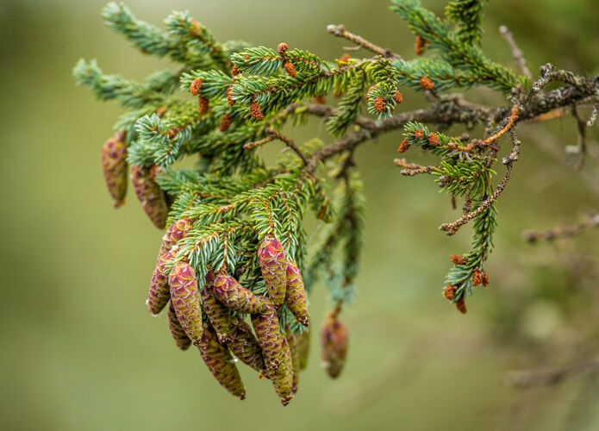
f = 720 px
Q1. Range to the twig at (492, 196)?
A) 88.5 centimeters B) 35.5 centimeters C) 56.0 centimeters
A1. B

